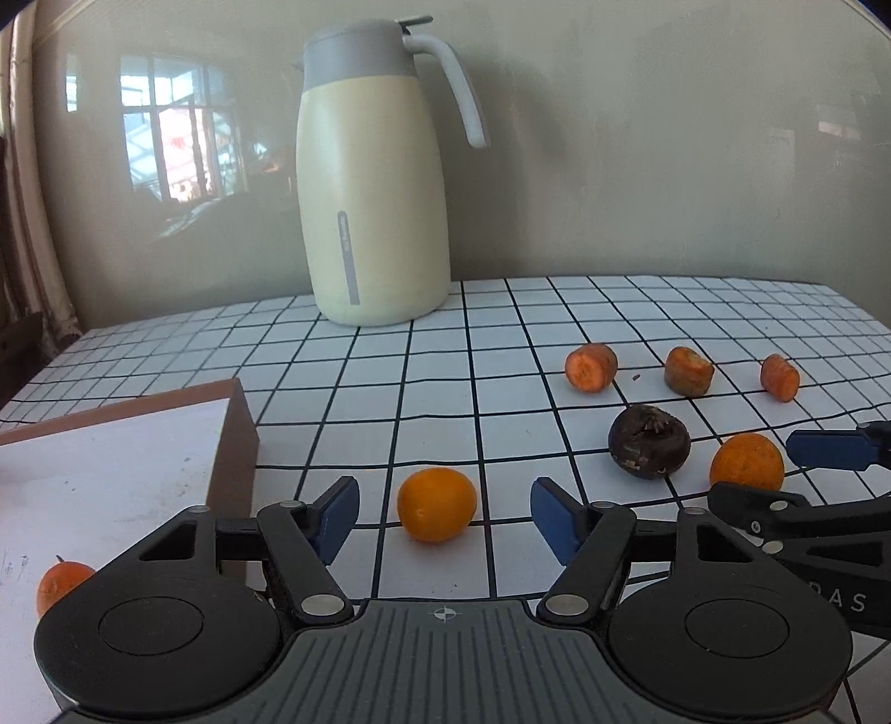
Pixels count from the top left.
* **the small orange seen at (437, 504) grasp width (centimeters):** 3.4
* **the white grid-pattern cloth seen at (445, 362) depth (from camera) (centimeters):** 30.2
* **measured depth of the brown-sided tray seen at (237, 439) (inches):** 7.5
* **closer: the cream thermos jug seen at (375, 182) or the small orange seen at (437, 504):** small orange
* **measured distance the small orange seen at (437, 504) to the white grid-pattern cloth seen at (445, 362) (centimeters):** 15.4
